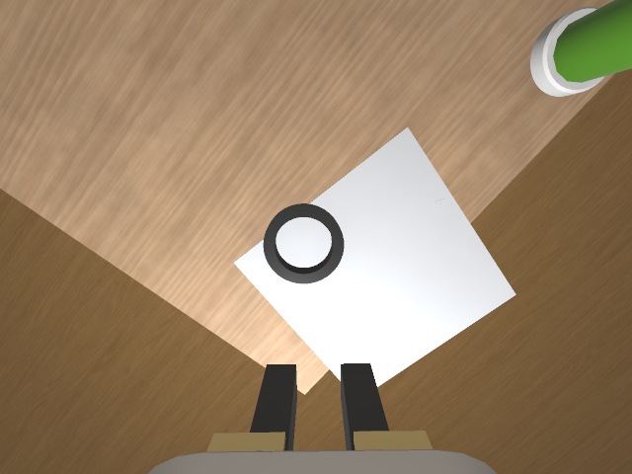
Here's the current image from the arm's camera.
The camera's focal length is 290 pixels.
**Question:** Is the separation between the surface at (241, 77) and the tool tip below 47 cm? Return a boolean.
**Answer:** true

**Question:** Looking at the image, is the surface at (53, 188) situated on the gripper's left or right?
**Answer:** left

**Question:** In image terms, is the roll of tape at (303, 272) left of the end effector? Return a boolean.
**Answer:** true

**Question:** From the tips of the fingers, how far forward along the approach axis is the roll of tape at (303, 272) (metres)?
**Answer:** 0.255 m

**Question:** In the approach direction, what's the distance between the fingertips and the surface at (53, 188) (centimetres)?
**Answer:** 26.0 cm

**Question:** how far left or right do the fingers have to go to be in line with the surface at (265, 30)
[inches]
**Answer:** 2.4 in left

